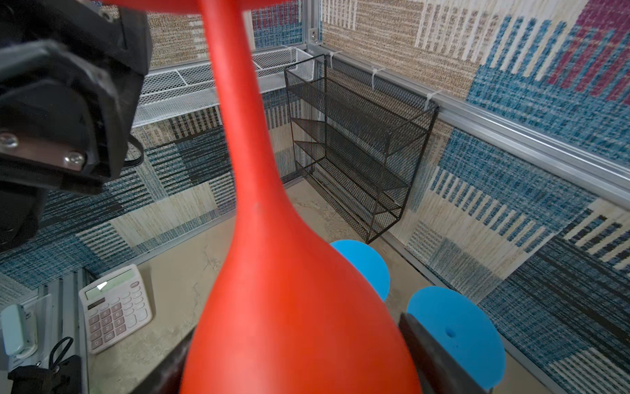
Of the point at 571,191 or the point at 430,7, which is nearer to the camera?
the point at 571,191

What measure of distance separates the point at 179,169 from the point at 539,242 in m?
0.799

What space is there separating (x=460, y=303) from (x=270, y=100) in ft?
2.104

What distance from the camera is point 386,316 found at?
7.2 cm

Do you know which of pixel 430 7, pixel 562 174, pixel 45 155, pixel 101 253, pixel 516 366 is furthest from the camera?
pixel 101 253

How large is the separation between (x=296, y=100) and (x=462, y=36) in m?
0.464

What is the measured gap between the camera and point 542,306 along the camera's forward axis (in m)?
0.451

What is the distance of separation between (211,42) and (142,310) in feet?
2.127

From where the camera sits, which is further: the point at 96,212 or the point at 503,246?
the point at 96,212

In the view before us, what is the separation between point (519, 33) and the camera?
324 millimetres

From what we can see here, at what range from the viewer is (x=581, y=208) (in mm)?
354

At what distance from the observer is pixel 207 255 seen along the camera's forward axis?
63.5cm

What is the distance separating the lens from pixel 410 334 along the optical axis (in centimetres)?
9.2

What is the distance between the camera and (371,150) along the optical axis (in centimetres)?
64.2

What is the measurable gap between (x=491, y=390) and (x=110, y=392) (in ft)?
2.116

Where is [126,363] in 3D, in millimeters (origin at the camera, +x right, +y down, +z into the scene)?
(-382, 315, 461)

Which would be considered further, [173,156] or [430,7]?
[173,156]

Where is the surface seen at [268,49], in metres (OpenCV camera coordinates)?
(-0.121, -0.351, 0.593)

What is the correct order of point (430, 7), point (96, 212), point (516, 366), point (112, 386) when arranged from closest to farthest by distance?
1. point (430, 7)
2. point (112, 386)
3. point (516, 366)
4. point (96, 212)

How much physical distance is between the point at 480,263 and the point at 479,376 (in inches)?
21.99

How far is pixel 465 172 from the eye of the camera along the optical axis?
470 mm

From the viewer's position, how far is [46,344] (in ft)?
1.570

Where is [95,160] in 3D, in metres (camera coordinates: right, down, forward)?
(-0.109, -0.017, 0.112)
